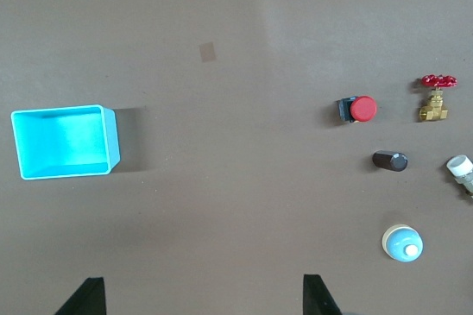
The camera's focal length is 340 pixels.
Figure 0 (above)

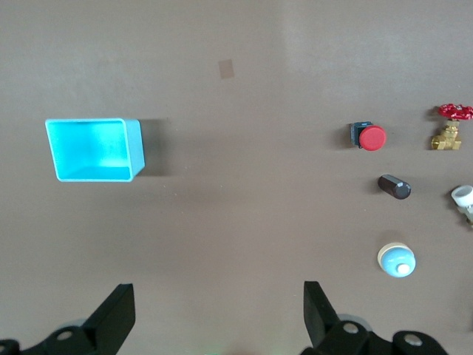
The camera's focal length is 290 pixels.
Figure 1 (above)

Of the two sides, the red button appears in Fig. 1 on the right.
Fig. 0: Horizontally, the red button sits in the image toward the right.
